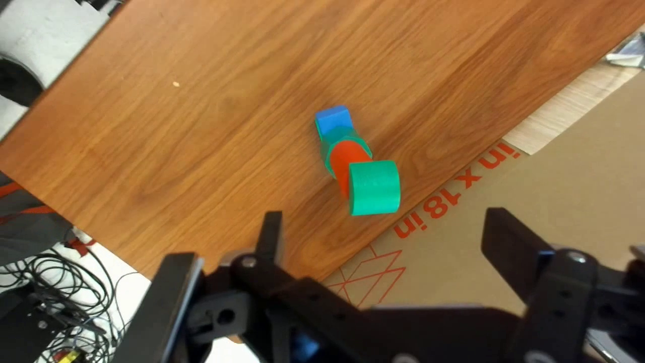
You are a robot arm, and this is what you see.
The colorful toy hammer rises 6.6 inches from the tabletop.
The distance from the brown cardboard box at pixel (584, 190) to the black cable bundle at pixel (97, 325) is 58.1 inches.
